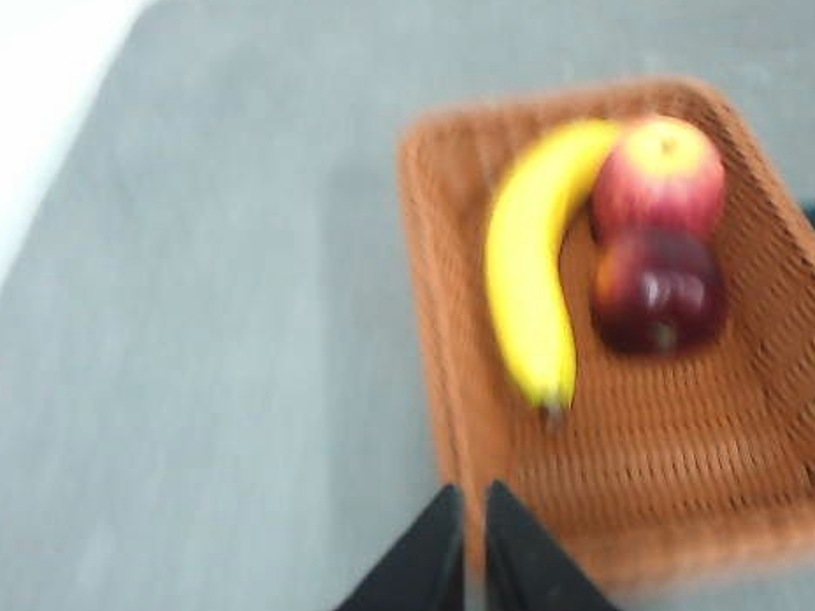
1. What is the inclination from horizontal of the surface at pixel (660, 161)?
12 deg
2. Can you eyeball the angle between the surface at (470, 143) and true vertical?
22 deg
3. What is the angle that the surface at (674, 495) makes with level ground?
2 deg
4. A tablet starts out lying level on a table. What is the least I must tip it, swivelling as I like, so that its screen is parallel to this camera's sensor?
43 deg
